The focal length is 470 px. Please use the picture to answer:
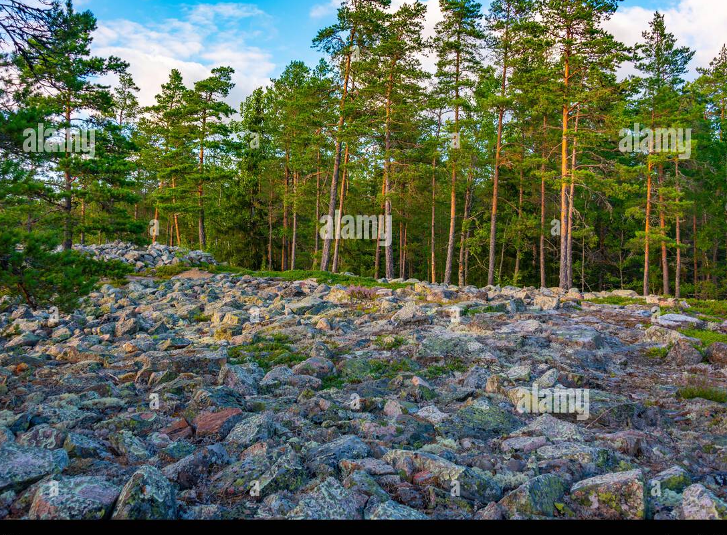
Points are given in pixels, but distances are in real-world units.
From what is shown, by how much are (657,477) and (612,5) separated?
24614 mm

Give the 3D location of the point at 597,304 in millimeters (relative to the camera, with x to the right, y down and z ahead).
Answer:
(7519, 1186, 15171)

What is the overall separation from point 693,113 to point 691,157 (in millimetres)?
3010

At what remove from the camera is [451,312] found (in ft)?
38.5

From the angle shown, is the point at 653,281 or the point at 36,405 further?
the point at 653,281

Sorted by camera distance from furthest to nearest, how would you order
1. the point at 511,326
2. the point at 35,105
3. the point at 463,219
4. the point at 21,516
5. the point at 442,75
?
the point at 463,219 → the point at 442,75 → the point at 511,326 → the point at 35,105 → the point at 21,516

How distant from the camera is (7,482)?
3.49 meters

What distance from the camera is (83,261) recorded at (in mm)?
6101

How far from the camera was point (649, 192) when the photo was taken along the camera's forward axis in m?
28.2

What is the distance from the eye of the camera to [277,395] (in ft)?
20.7

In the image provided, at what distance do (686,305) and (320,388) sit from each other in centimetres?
1338

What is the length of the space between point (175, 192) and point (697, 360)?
30731mm

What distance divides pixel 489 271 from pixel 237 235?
66.1 ft

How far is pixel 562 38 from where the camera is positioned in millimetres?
22951

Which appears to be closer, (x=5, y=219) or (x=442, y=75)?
(x=5, y=219)

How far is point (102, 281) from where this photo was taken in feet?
64.1

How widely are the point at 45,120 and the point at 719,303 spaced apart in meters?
18.5

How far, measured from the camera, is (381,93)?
2507cm

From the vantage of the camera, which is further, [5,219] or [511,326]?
[511,326]

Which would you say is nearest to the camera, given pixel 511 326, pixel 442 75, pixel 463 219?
pixel 511 326

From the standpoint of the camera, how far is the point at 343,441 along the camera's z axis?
15.1ft

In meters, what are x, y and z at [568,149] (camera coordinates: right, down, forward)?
(11.82, -6.82, 27.01)

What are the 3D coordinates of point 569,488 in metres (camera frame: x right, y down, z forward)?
(1.66, 1.79, 3.84)
